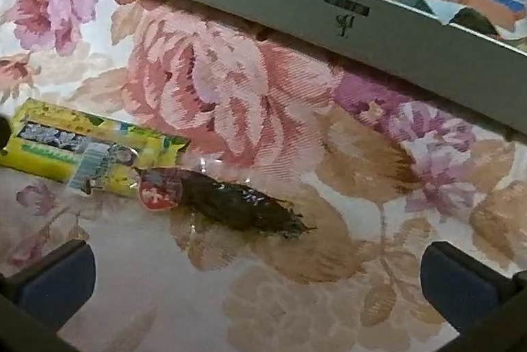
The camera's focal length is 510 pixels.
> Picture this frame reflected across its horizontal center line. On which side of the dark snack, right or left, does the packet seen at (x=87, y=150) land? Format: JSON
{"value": "left"}
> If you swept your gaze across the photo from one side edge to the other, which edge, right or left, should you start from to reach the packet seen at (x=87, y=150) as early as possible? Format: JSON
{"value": "left"}
